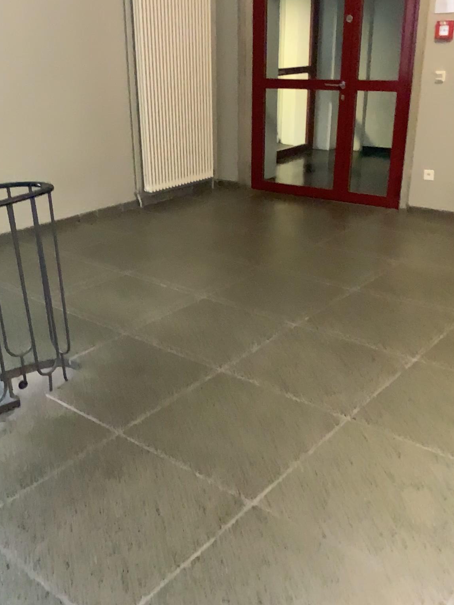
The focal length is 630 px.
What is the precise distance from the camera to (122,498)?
2.21 meters

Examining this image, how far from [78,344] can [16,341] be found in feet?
1.06

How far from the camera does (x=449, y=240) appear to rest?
502cm

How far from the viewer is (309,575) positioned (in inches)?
74.0

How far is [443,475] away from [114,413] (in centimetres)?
135

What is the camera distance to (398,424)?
263 cm

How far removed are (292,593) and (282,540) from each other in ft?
0.70

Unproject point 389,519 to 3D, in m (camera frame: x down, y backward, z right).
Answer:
(0.72, -2.10, 0.54)

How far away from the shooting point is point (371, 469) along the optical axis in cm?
235

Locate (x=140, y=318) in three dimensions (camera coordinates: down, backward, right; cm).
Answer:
(9, -364, -50)

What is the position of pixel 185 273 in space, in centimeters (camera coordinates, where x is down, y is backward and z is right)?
(-20, -434, -29)

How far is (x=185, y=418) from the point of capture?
2.68 meters

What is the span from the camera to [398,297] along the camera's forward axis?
3.91 meters

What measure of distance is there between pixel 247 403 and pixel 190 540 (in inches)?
33.7

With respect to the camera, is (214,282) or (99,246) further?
(99,246)

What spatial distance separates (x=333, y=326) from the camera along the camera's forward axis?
11.5 ft

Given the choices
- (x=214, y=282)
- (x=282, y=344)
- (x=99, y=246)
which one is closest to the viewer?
(x=282, y=344)

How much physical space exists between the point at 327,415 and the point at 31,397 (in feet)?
4.30

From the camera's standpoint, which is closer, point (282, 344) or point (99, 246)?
point (282, 344)

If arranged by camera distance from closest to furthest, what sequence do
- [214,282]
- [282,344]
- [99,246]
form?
[282,344] < [214,282] < [99,246]

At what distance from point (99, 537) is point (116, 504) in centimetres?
17

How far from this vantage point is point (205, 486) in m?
2.27
